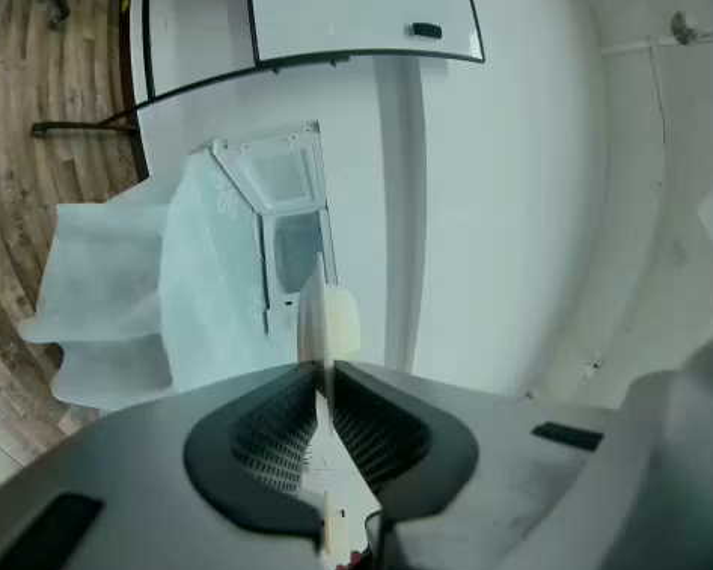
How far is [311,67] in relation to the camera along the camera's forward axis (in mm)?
732

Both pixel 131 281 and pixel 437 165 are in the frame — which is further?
pixel 437 165

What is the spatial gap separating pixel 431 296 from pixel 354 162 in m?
0.86

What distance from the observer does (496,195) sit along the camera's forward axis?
1.08 m

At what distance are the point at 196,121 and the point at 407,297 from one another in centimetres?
158.2

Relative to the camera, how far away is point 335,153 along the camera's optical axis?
3.178 ft

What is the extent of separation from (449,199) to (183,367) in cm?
118.0

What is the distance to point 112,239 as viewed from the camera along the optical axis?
8.72 inches

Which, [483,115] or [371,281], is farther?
[371,281]

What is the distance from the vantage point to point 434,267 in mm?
1232

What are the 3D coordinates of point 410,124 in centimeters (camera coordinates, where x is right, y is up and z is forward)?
(29.0, 77.6, 95.1)

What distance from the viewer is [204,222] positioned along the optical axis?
14.77 inches

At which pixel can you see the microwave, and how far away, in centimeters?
(282, 217), 77.7 centimeters

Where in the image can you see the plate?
[324,326]

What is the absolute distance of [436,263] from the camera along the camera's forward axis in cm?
121.9

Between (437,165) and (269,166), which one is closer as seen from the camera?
(269,166)

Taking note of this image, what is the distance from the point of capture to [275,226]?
779mm

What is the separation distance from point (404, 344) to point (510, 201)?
1207 mm

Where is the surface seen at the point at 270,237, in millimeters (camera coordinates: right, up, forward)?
(-302, 165, 751)
